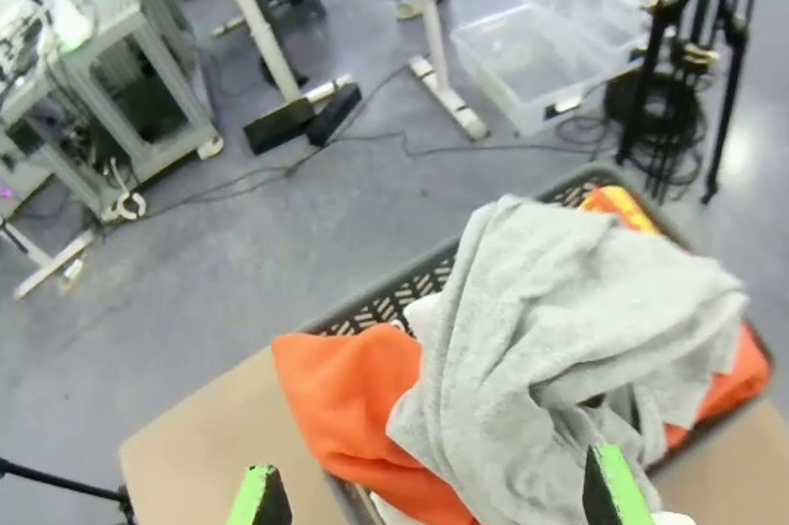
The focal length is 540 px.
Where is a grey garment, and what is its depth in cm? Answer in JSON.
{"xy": [581, 329], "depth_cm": 21.5}
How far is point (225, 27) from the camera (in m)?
2.265
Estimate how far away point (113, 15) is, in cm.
125.9
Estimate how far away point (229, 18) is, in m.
2.341
